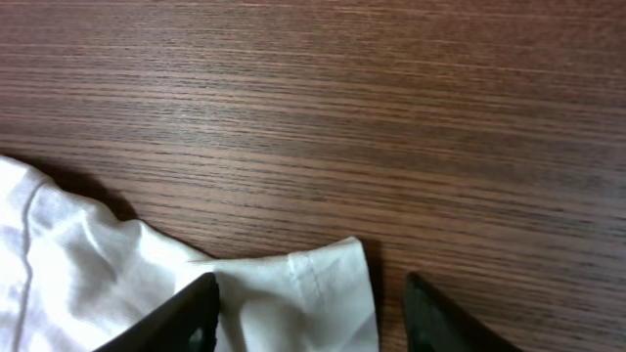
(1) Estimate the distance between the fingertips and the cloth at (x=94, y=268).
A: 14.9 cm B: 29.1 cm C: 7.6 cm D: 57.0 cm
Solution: C
